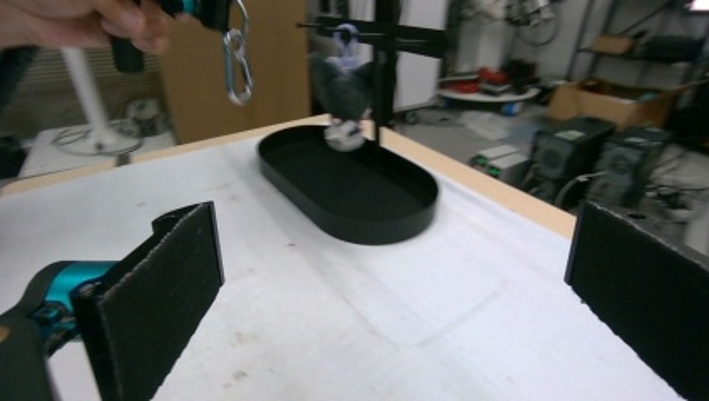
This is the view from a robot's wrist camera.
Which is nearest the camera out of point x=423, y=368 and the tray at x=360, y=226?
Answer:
Point x=423, y=368.
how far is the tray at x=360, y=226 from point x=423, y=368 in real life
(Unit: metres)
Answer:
0.148 metres.
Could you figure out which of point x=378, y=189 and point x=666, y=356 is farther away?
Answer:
Point x=378, y=189.
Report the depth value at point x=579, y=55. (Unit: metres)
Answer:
2.780 metres.
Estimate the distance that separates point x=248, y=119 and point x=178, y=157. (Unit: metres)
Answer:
1.567 metres.
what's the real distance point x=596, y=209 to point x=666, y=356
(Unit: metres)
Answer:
0.031 metres.
